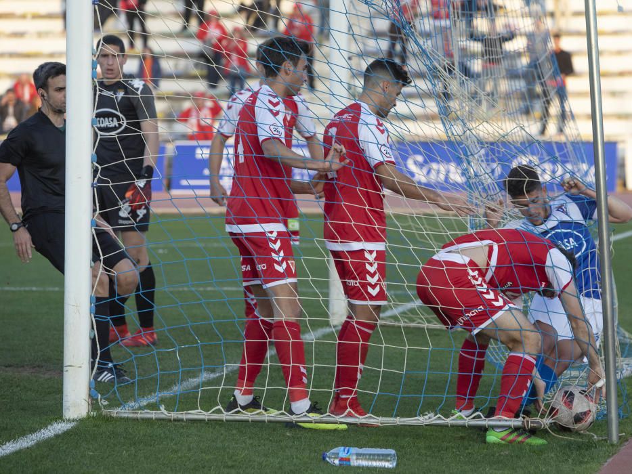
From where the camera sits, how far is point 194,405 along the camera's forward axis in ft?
30.3

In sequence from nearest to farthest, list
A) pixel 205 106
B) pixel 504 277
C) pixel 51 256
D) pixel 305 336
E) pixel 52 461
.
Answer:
pixel 52 461
pixel 504 277
pixel 51 256
pixel 305 336
pixel 205 106

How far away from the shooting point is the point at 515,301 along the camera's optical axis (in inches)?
358

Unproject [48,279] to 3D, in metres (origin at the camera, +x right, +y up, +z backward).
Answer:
(-2.91, -0.47, -18.53)

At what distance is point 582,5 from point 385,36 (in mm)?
32849

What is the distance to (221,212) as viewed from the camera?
30936mm

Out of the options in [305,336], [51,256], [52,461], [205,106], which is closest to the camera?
[52,461]

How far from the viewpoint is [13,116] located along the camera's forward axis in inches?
1637

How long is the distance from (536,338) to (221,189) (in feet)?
10.7

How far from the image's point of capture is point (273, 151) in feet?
28.3

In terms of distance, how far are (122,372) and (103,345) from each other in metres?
0.27

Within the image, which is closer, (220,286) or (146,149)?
(146,149)

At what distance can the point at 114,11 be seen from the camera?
867 centimetres

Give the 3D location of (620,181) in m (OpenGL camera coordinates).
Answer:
(6.36, 1.17, -35.54)

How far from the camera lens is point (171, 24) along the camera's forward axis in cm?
4515

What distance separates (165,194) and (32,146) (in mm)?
22541

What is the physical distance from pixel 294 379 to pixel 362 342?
574 millimetres

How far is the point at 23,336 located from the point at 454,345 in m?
3.25

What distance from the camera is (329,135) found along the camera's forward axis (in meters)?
9.27

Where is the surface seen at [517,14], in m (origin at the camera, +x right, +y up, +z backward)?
(1.90, 2.10, -16.06)

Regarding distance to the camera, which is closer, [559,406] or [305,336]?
[559,406]

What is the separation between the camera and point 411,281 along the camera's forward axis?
1866 cm

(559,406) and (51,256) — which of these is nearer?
(559,406)
